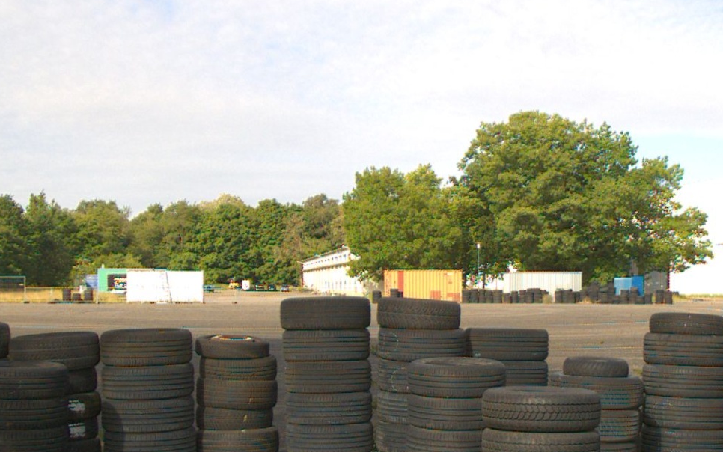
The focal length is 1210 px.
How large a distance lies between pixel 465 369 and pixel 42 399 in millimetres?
2690

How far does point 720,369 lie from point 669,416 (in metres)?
0.50

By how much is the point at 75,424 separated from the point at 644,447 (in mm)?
4067

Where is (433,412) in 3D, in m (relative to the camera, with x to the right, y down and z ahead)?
(0.44, 1.08, 7.29)

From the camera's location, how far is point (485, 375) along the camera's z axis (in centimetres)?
728

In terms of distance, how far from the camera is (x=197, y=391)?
870 cm

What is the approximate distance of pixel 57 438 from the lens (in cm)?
777

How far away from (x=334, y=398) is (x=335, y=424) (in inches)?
7.2

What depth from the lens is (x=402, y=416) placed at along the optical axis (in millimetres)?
8731

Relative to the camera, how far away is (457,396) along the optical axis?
726 centimetres

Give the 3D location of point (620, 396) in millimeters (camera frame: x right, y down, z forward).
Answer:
(1715, 1077, 7905)

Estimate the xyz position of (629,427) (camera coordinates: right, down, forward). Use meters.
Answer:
(1.78, 1.27, 7.88)

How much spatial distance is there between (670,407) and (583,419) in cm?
235

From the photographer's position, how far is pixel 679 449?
8.58m

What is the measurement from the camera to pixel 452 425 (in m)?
7.22

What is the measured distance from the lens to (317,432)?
8654 millimetres

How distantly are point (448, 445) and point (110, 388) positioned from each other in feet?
8.33

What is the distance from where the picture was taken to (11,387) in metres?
7.59
